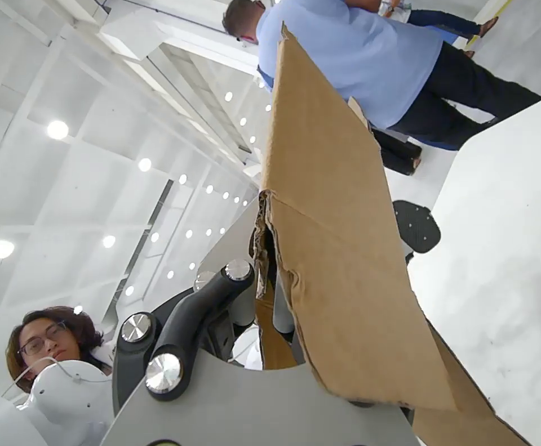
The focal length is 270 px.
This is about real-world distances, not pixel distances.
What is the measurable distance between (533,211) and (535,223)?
0.068ft

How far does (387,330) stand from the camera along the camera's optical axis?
0.083m

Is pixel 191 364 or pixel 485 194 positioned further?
pixel 485 194

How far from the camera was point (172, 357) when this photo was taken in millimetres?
65

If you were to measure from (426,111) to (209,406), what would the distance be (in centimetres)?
114.5

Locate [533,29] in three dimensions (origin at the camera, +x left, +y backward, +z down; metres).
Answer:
(-1.838, -1.535, -1.326)

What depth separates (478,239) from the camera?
0.429 meters

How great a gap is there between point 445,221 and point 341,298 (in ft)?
1.941

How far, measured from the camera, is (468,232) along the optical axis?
18.26 inches

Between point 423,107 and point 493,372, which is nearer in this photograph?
point 493,372

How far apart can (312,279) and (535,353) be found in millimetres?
338

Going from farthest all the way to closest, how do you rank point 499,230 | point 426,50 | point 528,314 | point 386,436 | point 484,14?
point 484,14 → point 426,50 → point 499,230 → point 528,314 → point 386,436

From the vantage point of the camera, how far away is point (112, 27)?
2116mm

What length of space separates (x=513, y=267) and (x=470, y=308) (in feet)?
0.279

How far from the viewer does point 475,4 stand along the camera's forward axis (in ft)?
7.982

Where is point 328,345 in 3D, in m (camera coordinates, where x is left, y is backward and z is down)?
(-0.014, -0.069, 0.030)

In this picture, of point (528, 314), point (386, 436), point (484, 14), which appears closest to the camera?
point (386, 436)

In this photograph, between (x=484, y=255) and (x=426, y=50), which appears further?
(x=426, y=50)

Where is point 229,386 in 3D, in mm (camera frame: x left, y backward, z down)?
(10, -63, 36)

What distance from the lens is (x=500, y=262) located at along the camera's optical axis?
0.361 meters

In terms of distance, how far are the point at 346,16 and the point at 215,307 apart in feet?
3.473

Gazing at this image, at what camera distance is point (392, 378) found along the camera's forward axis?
71mm

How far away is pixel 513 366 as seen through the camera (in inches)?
11.19
